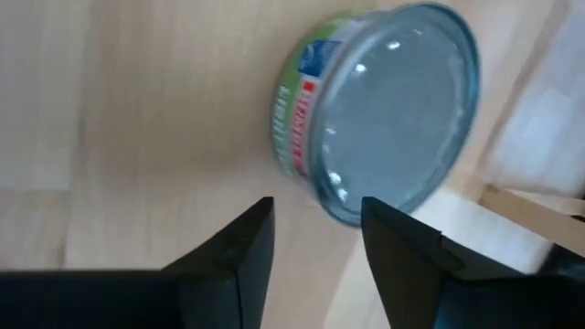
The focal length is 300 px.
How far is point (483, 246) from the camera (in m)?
0.271
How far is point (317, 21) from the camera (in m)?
0.114
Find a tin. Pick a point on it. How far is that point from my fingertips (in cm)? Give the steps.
Where the fingertips would meet: pixel (321, 214), depth ≈ 10.9 cm
Tin: pixel (379, 109), depth ≈ 10.3 cm
Forward = object depth − fingertip depth = 10.3 − 10.9 = -0.6 cm
Right of the fingertips ≈ 1.9 cm
Down from the fingertips ≈ -3.7 cm
Total distance = √(forward² + right² + down²) = √((-0.6)² + 1.9² + (-3.7)²) = 4.2 cm
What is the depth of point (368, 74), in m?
0.096
